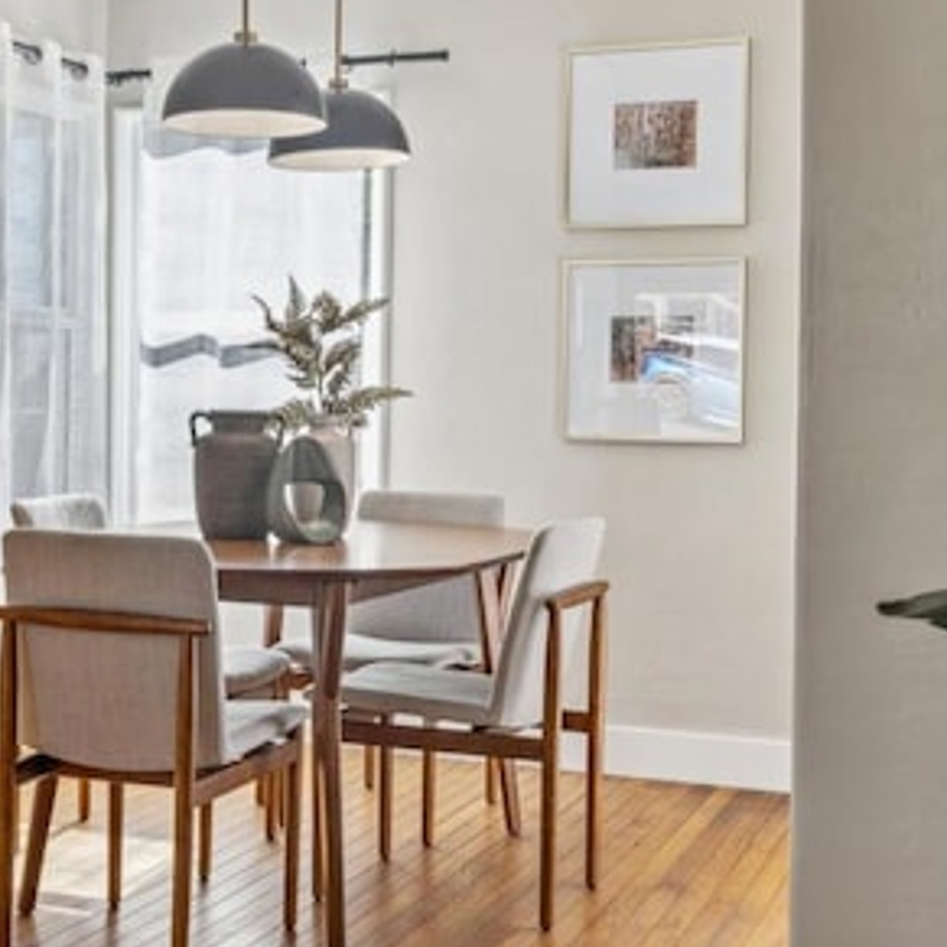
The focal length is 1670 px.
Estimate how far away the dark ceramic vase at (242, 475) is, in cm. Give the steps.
Edge pixels: (236, 410), (236, 540)
Actual size ~ 30.9 cm
Apparent size = 540 - 410 = 130 px
Depth = focal length * actual size / apparent size = 1670 * 30.9 / 130 = 396.9 cm
